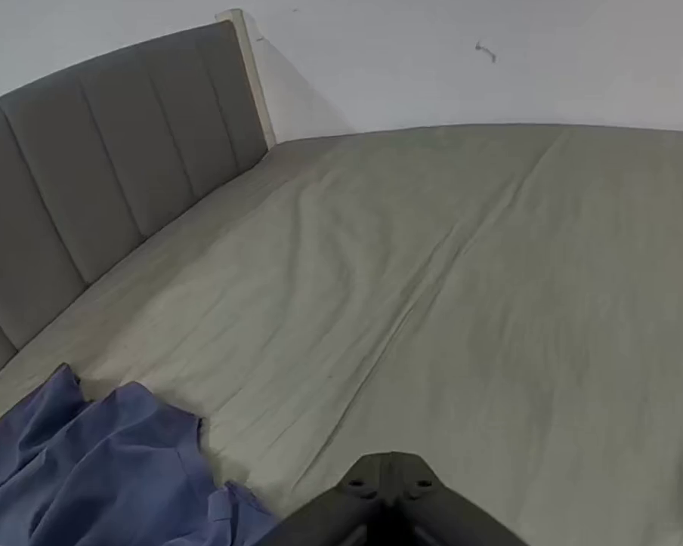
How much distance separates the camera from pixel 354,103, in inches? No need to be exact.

I'd say 40 in.

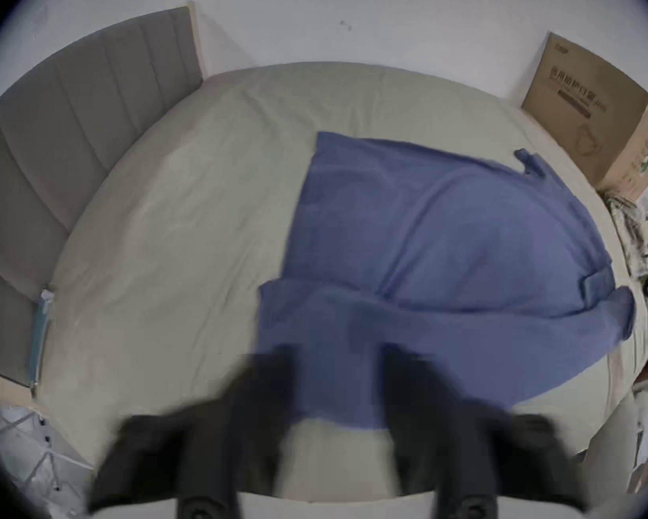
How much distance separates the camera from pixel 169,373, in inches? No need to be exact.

I'd say 7 in.

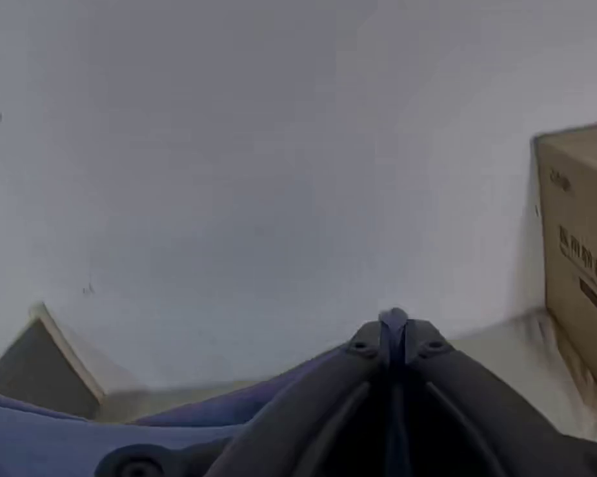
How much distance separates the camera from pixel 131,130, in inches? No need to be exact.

I'd say 31 in.

